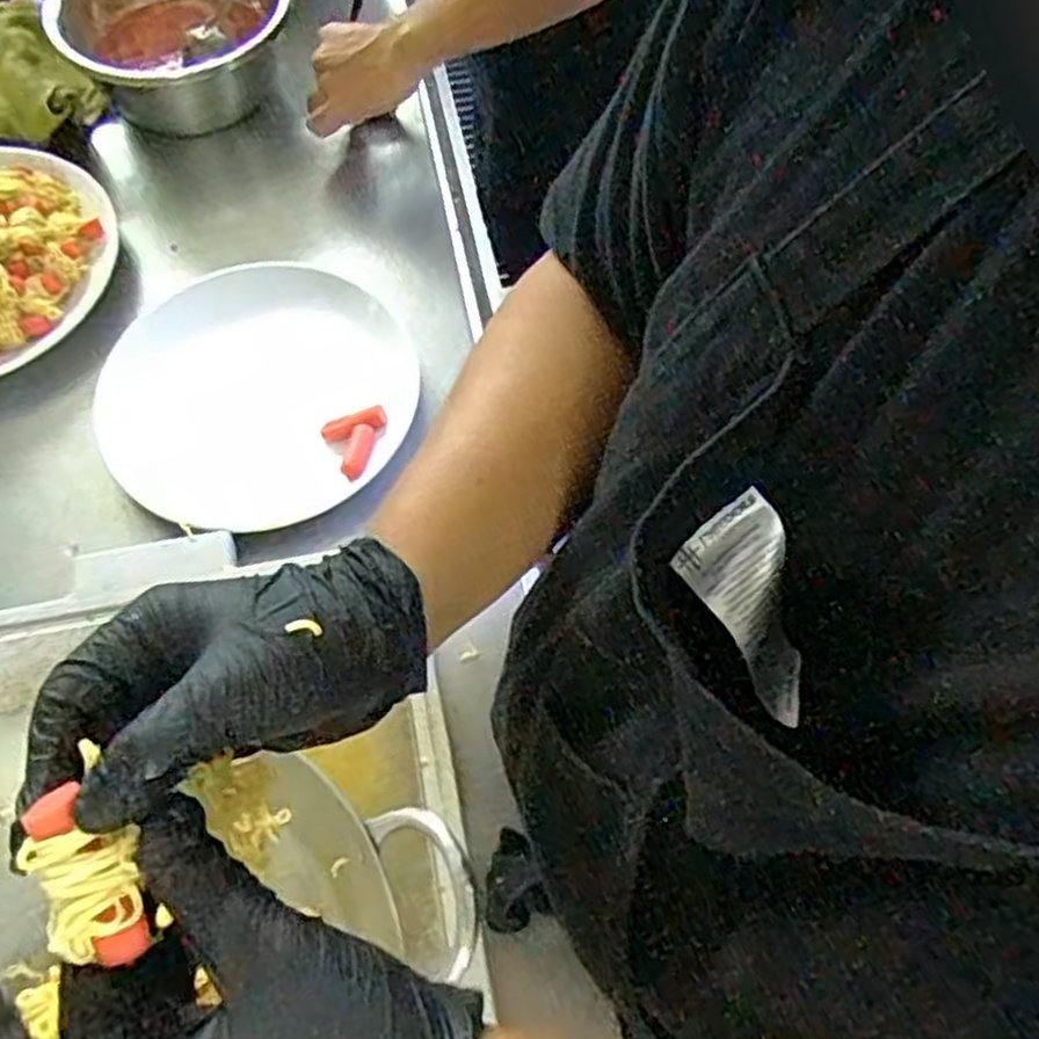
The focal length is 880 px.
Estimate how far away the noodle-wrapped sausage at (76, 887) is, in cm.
25.6
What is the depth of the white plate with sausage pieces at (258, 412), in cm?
65.5
